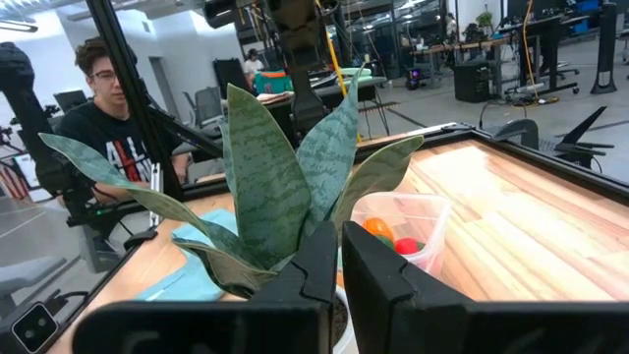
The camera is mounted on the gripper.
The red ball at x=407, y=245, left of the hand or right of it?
right
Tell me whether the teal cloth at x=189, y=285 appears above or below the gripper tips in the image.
below
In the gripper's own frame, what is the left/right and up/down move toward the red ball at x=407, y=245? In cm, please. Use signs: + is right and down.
(9, 13)
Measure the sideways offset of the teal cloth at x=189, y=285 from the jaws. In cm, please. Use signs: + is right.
-18
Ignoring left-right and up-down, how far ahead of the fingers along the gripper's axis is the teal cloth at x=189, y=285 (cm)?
26
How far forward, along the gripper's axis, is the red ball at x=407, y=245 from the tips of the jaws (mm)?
199
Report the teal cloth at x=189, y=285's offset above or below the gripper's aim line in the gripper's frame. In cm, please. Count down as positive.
23
